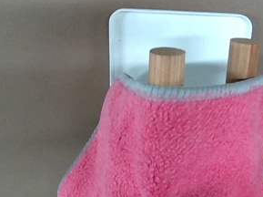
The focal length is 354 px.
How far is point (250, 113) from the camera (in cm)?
17.4
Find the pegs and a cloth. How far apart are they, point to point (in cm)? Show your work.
Pegs: at (167, 66), depth ~ 14.2 cm
Cloth: at (192, 170), depth ~ 16.1 cm
Difference in the image plane ~ 4.7 cm
Depth difference = 16.1 - 14.2 = 1.9 cm
Total distance = sqrt(difference in the image plane**2 + depth difference**2) = sqrt(4.7**2 + 1.9**2) = 5.1 cm
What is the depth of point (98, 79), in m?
0.274
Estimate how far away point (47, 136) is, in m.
0.287
